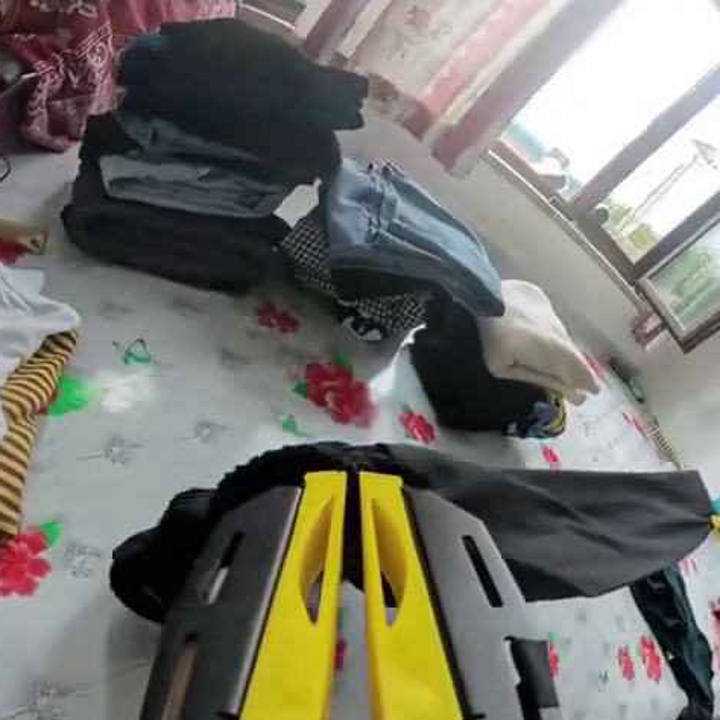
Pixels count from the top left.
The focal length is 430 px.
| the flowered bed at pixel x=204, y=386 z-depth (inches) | 23.2 |
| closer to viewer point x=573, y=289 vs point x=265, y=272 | point x=265, y=272 |
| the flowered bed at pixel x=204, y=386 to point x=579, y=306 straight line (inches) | 86.5 |
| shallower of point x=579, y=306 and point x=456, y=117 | point x=456, y=117 |
